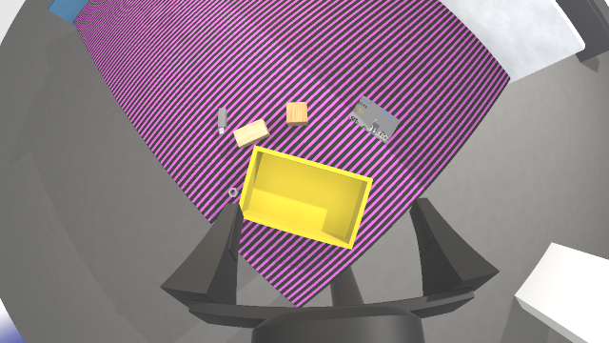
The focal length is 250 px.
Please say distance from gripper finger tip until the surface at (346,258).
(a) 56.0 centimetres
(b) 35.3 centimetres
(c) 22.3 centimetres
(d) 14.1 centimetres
b
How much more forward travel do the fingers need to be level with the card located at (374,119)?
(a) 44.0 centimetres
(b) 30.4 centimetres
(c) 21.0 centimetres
b
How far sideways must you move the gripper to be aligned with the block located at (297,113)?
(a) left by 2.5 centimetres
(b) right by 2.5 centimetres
a
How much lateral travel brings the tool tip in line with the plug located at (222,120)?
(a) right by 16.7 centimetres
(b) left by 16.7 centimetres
b
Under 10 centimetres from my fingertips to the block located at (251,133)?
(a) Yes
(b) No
b
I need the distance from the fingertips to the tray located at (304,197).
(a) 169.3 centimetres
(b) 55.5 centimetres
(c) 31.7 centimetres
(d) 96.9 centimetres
c
